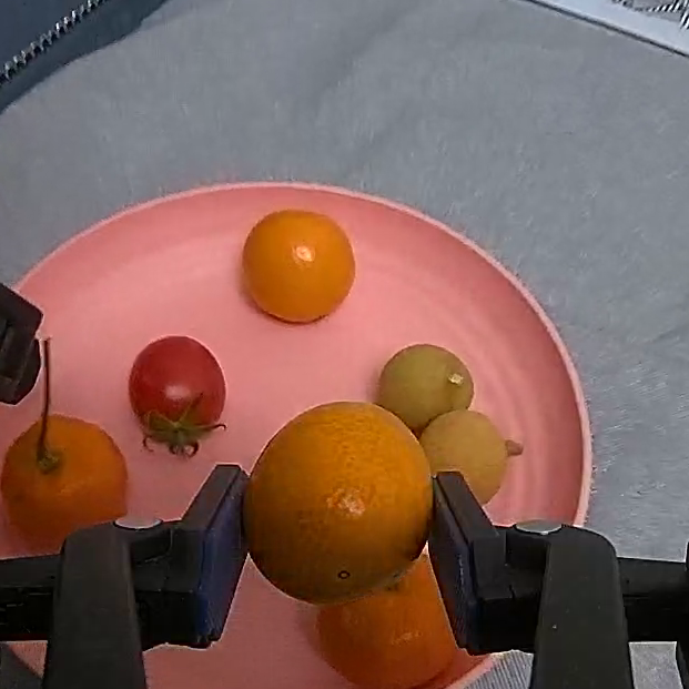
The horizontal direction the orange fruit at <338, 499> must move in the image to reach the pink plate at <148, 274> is left.
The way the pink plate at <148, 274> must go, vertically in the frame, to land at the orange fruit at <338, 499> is down.
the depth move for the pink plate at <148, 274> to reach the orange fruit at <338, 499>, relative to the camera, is closer
